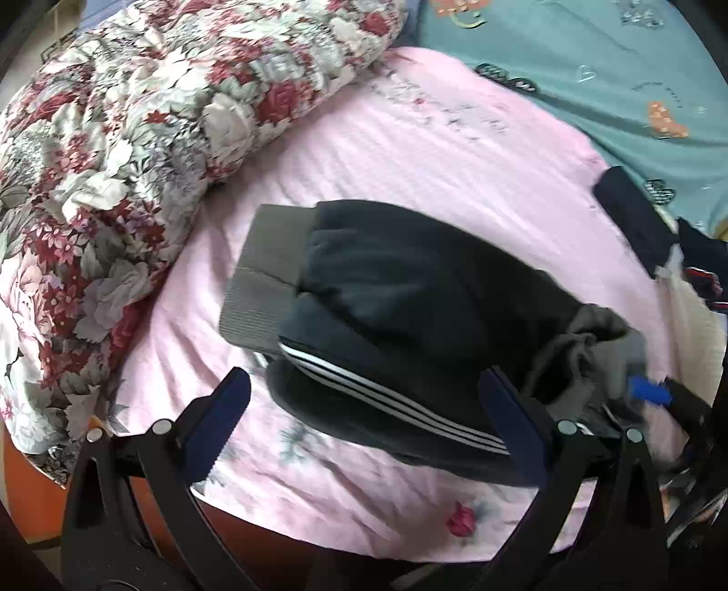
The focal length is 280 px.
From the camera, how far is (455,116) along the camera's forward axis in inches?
15.44

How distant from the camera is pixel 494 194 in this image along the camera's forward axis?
12.83 inches

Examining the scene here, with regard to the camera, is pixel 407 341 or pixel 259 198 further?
pixel 259 198

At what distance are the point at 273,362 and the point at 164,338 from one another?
0.342 ft

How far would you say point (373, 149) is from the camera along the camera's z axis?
1.057 feet

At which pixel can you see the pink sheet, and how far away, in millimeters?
(455, 172), 330 millimeters

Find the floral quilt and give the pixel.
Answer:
[136,136]

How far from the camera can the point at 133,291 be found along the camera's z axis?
0.155 m

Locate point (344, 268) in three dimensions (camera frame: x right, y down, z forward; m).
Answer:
(-0.012, -0.013, 0.172)

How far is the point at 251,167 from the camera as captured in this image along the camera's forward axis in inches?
10.92

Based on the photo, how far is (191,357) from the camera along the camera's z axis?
172mm

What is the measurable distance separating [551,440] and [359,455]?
14.2 cm

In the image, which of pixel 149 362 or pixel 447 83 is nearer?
pixel 149 362

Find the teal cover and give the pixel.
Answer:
(591, 68)

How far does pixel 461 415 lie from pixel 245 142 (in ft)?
0.949

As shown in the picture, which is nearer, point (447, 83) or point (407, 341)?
point (407, 341)

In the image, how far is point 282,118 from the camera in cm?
26.6

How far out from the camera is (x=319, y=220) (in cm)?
18.7

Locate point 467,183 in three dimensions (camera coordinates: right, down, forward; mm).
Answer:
(133, -136, 325)

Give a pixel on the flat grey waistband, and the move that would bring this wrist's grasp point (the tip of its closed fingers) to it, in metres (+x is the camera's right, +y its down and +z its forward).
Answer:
(263, 282), offset (-0.059, -0.039, 0.025)

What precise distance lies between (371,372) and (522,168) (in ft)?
1.374
